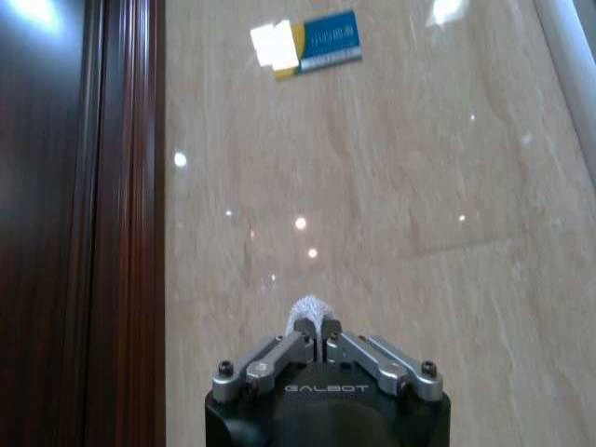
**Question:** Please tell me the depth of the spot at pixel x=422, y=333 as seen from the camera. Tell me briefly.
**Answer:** Relative to the camera, the spot at pixel x=422, y=333 sits at a depth of 31cm.

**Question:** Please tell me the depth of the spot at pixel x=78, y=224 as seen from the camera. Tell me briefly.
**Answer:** Relative to the camera, the spot at pixel x=78, y=224 sits at a depth of 52cm.

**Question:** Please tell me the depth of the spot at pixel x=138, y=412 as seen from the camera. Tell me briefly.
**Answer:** Relative to the camera, the spot at pixel x=138, y=412 sits at a depth of 32cm.

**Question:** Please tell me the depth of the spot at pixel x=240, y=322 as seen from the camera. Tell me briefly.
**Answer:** Relative to the camera, the spot at pixel x=240, y=322 sits at a depth of 34cm.

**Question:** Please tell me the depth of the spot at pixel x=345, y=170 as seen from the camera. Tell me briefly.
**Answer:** Relative to the camera, the spot at pixel x=345, y=170 sits at a depth of 36cm.

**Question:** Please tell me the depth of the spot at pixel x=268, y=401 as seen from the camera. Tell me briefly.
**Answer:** Relative to the camera, the spot at pixel x=268, y=401 sits at a depth of 12cm.

